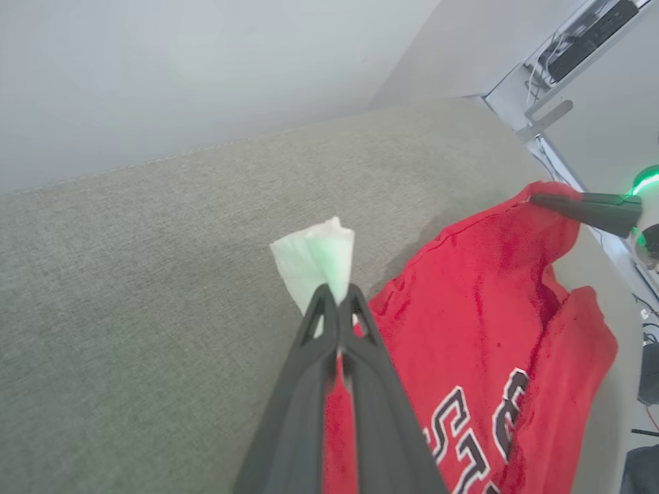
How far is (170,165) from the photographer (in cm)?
22.8

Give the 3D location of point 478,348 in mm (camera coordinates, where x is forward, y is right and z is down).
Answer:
(269, 123, 83)

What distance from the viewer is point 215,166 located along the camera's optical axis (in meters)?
0.24

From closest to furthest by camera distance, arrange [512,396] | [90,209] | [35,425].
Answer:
[35,425]
[90,209]
[512,396]

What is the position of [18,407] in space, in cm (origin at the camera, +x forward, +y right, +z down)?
(13.2, -12.5, 6.5)

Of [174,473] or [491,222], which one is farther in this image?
[491,222]

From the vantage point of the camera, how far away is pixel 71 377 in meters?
0.14

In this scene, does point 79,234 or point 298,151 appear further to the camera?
point 298,151

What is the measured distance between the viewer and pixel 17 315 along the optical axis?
5.85 inches

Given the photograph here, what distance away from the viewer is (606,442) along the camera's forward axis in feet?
1.05

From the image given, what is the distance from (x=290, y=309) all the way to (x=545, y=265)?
0.29 m

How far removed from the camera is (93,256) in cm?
17.6

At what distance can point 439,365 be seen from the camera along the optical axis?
0.24 meters

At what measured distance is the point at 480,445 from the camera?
0.732 feet

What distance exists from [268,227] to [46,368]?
13.8cm

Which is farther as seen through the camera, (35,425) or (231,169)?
(231,169)

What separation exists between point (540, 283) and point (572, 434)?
0.493 feet

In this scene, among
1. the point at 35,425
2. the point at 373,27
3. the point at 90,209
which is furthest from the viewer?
the point at 373,27

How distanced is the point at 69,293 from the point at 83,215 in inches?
1.86

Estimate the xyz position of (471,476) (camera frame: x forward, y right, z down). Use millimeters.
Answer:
(208, 94, 151)

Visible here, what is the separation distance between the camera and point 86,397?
144 millimetres

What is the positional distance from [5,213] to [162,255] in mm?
75

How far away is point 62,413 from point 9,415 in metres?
0.02
